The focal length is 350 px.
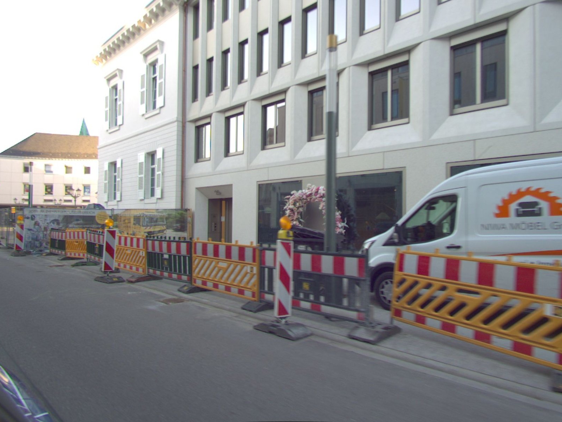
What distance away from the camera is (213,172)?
1706 cm

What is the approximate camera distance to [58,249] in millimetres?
13960

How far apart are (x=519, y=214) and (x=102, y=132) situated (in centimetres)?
2748

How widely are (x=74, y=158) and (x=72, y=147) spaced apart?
13.6 ft

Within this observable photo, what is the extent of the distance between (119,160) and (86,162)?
48.4 meters

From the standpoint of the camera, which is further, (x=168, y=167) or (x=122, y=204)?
(x=122, y=204)

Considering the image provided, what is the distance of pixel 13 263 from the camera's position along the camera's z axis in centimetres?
1247

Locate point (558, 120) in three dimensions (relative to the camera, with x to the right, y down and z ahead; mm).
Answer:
(6319, -1993, 7790)

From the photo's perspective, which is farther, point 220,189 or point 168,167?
point 168,167

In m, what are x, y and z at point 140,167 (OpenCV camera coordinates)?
(-8.47, -2.52, 21.35)

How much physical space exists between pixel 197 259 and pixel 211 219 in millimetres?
11430

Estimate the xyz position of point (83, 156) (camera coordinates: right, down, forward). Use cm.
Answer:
(-3679, -985, 6633)

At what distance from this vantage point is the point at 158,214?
17.5 meters

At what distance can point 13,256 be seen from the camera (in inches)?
574

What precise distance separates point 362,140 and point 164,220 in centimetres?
1085

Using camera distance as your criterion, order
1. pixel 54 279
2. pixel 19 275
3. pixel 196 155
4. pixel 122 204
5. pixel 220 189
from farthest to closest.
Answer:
pixel 122 204 → pixel 196 155 → pixel 220 189 → pixel 19 275 → pixel 54 279

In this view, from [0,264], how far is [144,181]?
969 cm

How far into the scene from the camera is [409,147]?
10222mm

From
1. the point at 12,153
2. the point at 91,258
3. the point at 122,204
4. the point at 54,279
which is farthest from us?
the point at 12,153

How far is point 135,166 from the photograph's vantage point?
22002 millimetres

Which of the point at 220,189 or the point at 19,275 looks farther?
the point at 220,189

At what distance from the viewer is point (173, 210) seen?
1793 centimetres

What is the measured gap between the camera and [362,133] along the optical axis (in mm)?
11525
